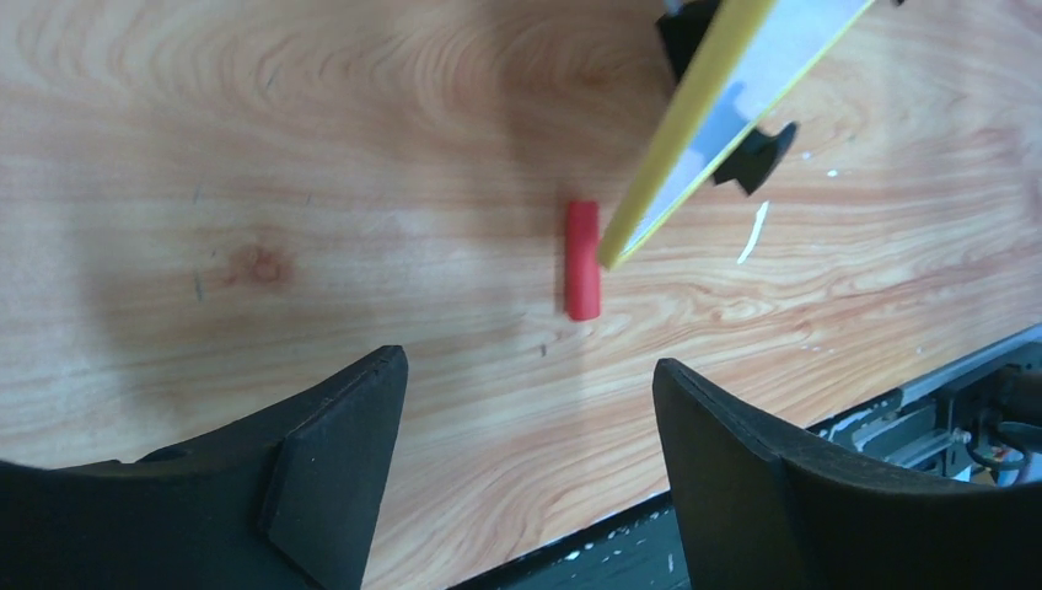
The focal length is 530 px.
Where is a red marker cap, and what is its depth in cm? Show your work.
Location: (580, 258)
Opposite edges: (581, 200), (581, 321)
Apparent size = 321 - 200 = 121 px
Real size ~ 4.2 cm
Depth = focal length * real size / apparent size = 530 * 4.2 / 121 = 18.4 cm
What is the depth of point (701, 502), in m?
0.11
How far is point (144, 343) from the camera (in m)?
0.13
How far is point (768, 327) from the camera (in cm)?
26.2
